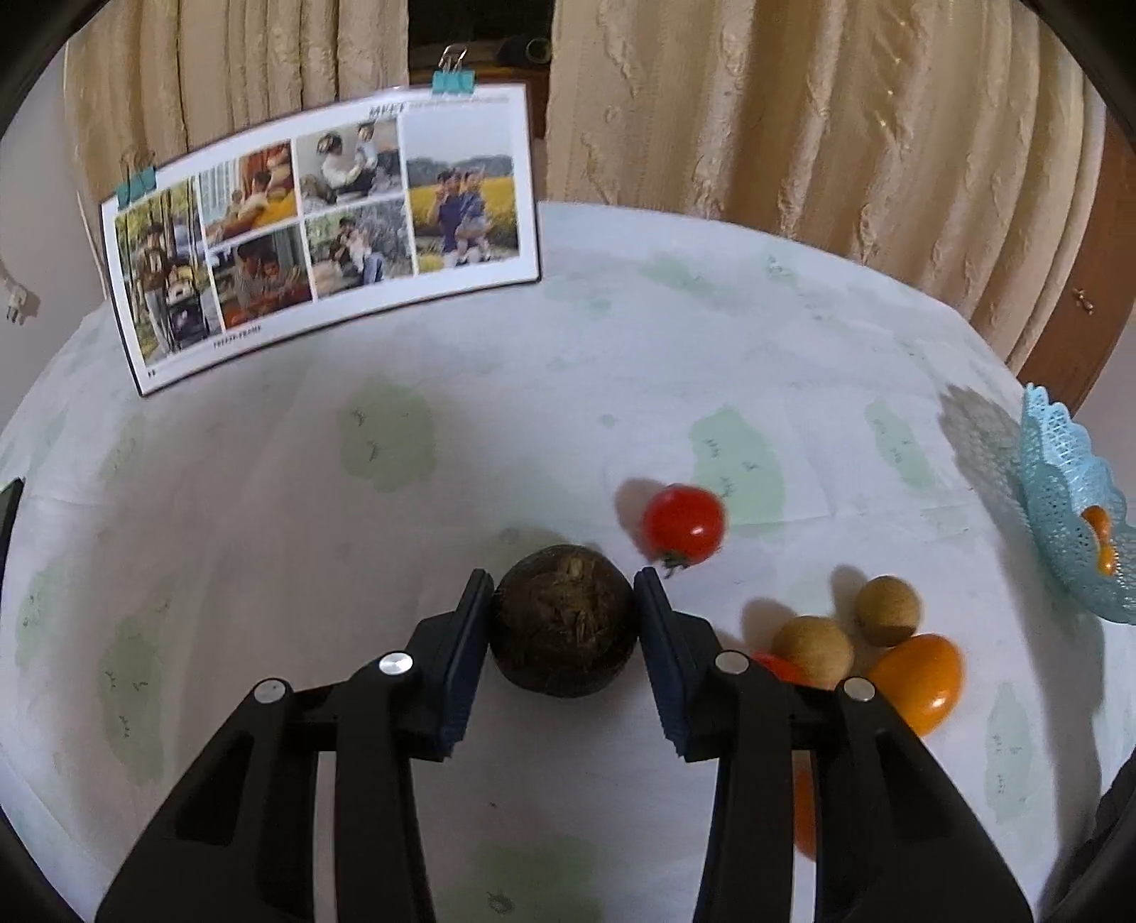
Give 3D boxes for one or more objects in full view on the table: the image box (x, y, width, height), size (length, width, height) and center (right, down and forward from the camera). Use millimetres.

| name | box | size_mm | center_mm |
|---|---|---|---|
| red cherry tomato | [642, 484, 84, 88] | [27, 24, 22] | [39, 24, 145] |

